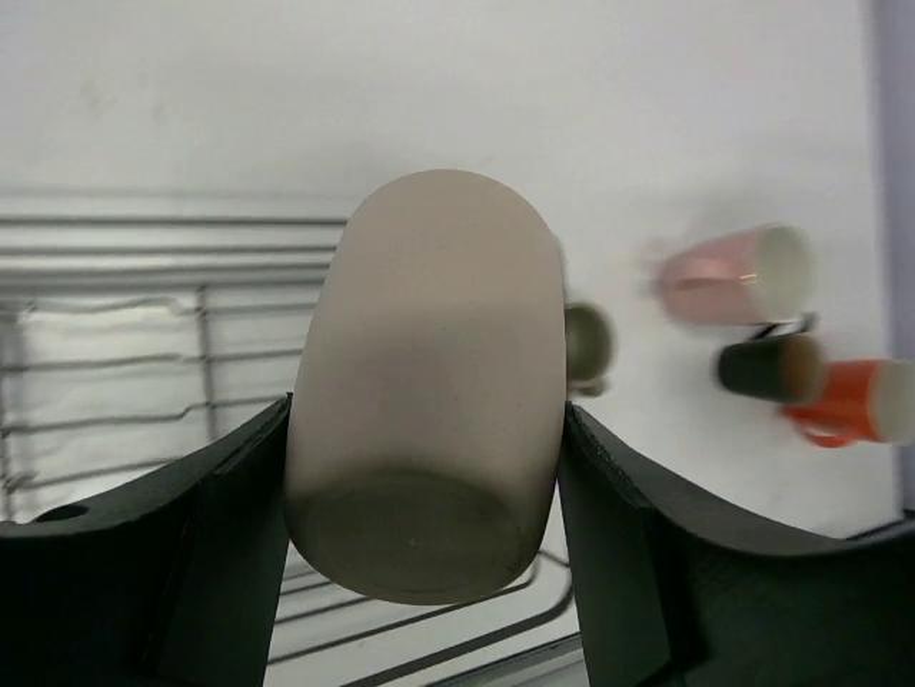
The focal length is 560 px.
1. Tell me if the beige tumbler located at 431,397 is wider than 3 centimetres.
yes
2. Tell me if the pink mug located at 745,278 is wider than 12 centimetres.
no
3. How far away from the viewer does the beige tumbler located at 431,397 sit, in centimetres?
about 10.6 centimetres
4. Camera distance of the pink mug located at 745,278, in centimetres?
about 43.1 centimetres
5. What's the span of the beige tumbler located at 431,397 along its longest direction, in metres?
about 0.111 metres
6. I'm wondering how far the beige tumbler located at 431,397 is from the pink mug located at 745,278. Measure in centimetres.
about 40.3 centimetres
